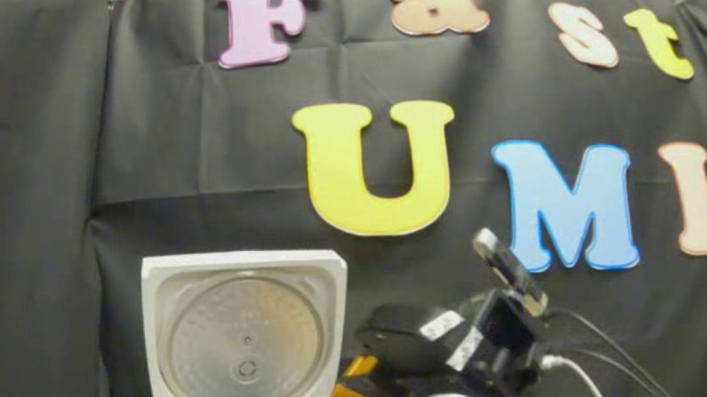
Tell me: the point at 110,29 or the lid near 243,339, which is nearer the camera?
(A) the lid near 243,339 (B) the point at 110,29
(A)
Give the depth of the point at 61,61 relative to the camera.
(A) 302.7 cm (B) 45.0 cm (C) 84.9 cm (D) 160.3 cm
(C)
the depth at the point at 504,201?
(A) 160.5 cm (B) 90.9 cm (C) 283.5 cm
(B)
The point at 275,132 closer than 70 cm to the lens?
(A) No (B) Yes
(A)
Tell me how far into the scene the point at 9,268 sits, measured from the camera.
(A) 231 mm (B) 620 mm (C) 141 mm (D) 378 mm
(B)
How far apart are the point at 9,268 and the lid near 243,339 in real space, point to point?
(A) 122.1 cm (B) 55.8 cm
(B)
